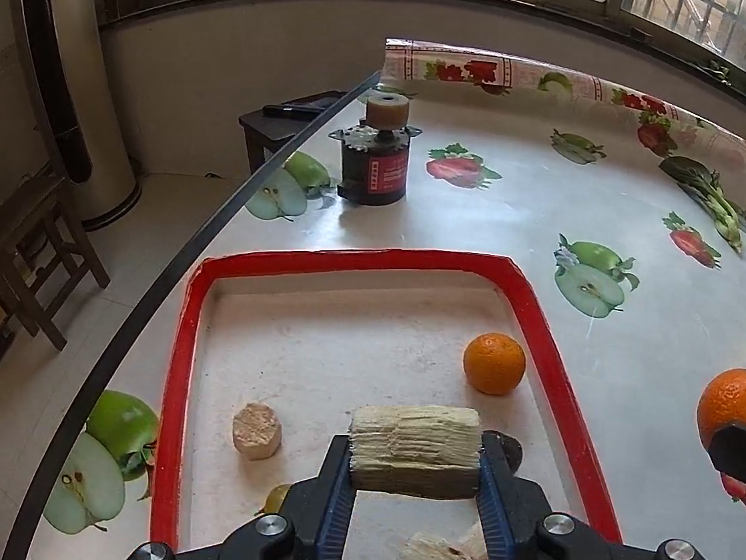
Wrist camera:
If the gripper is at the image centre, which way, right or left, must it move in the image to reach the fruit-print cloth at pixel <634, 330>?
Right
If the red-rimmed tray at pixel <556, 370> were pushed a little toward the left edge of the frame, would it get farther from the centre?
No
